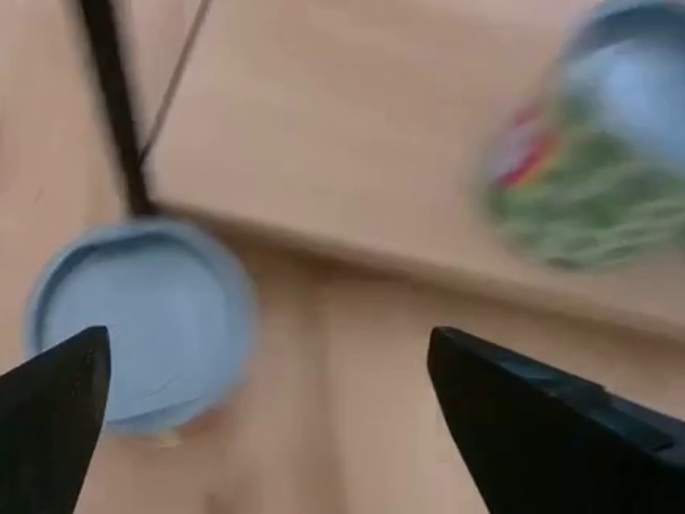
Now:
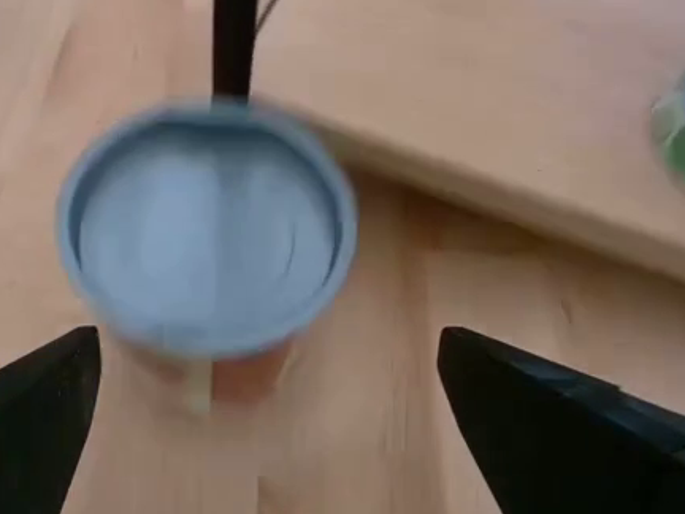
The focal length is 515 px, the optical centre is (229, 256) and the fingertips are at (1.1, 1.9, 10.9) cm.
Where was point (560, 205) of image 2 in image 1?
[406, 262]
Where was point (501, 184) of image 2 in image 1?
[360, 251]
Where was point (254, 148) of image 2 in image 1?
[167, 251]
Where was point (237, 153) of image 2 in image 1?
[154, 257]
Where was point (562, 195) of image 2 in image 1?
[409, 252]
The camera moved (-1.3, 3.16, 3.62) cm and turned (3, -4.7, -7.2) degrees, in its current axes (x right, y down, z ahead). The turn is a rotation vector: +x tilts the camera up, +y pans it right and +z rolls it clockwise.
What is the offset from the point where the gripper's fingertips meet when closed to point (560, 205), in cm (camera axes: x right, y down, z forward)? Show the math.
Same point in image 1: (406, 262)
Lens distortion: small
Corrected for the turn = (406, 262) rotated by (-3, 4.7, 7.2) degrees = (451, 315)
Parallax in y = 315 - 205 = 110 px
Pixels from centre = 315 - 256 = 59 px
Depth = (focal length * move down - pixels from centre * move ahead) / parallax = (515 * 3.16 - 59 * 3.62) / 110 = (1627.4 - 213.58) / 110 = 1413.82 / 110 = 12.9 cm
Right of the camera = (x - centre x) * depth / focal length = (560 - 229) * 12.9 / 515 = 8.3 cm
Down from the camera = (y - centre y) * depth / focal length = (205 - 256) * 12.9 / 515 = -1.3 cm
From the fingertips = (right, down, depth) - fingertips = (8.3, -1.3, 12.9) - (1.1, 1.9, 10.9) = (7.2, -3.2, 2.0) cm
Between the fingers? no
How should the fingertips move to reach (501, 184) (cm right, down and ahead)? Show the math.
Same point in image 1: (360, 251)
Lens distortion: small
Corrected for the turn = (360, 251) rotated by (-3, 4.7, 7.2) degrees = (404, 298)
Parallax in y = 298 - 184 = 114 px
Pixels from centre = 298 - 256 = 42 px
Depth = (focal length * move down - pixels from centre * move ahead) / parallax = (515 * 3.16 - 42 * 3.62) / 114 = (1627.4 - 152.04) / 114 = 1475.36 / 114 = 12.9 cm
Right of the camera = (x - centre x) * depth / focal length = (501 - 229) * 12.9 / 515 = 6.8 cm
Down from the camera = (y - centre y) * depth / focal length = (184 - 256) * 12.9 / 515 = -1.8 cm
From the fingertips = (right, down, depth) - fingertips = (6.8, -1.8, 12.9) - (1.1, 1.9, 10.9) = (5.7, -3.7, 2.0) cm
Between the fingers? no
